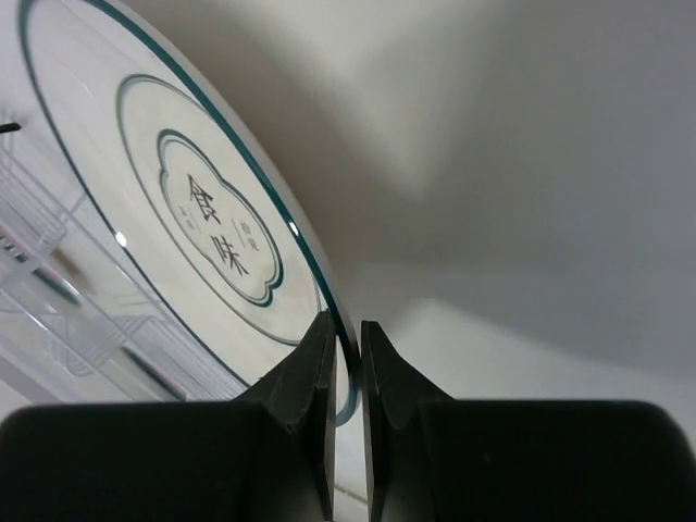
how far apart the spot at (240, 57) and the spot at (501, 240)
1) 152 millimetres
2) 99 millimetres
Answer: 2
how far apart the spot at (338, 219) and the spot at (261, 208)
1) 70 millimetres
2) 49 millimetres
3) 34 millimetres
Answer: 3
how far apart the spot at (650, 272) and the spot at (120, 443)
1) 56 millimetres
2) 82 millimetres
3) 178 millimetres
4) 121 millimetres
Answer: 4
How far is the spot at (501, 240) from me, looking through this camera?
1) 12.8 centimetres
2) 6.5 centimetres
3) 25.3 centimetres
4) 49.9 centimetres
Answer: 1
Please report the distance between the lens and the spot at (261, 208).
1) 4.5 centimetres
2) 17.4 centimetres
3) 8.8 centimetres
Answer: 2
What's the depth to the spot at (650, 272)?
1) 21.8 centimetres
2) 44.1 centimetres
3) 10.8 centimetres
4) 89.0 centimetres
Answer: 3
